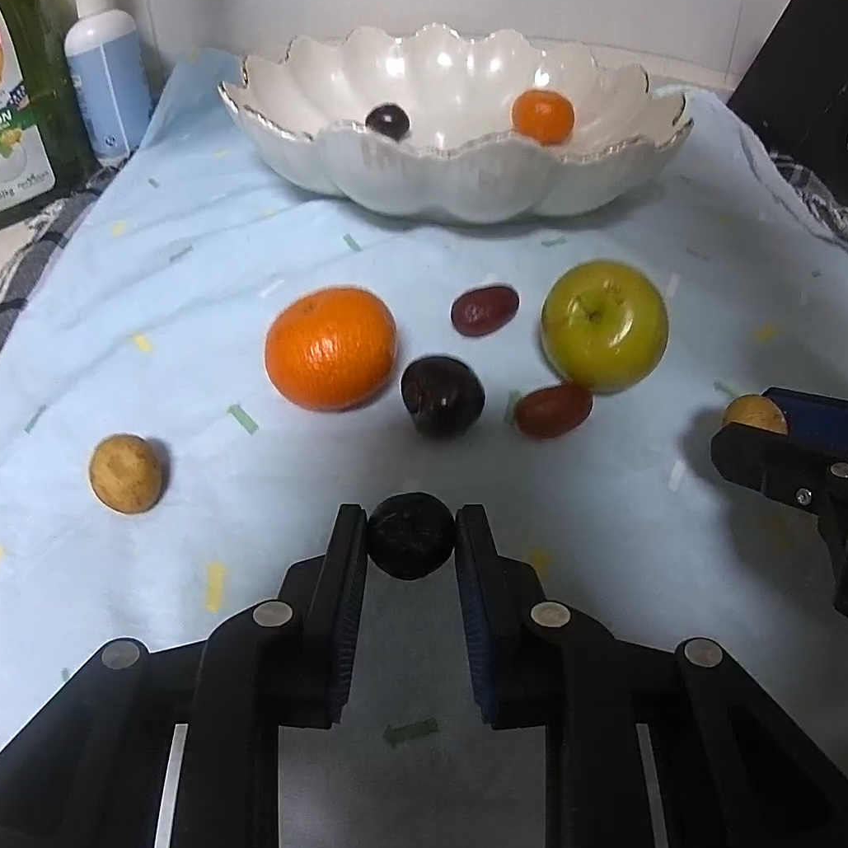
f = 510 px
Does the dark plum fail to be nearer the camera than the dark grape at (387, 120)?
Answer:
no
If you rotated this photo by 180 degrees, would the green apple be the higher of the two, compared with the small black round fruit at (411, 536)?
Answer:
no
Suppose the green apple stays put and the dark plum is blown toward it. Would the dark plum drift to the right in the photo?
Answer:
yes
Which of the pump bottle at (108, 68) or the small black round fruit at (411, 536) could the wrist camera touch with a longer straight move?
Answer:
the pump bottle
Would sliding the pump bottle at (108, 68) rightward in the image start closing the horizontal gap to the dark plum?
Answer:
yes
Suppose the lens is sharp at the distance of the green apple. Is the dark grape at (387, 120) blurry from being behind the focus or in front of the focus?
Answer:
behind the focus
